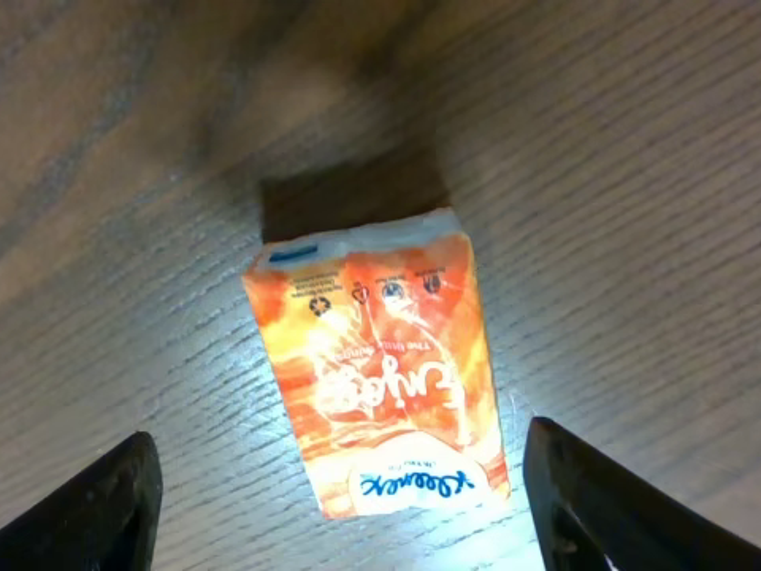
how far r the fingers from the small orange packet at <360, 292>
roughly 0.036 m
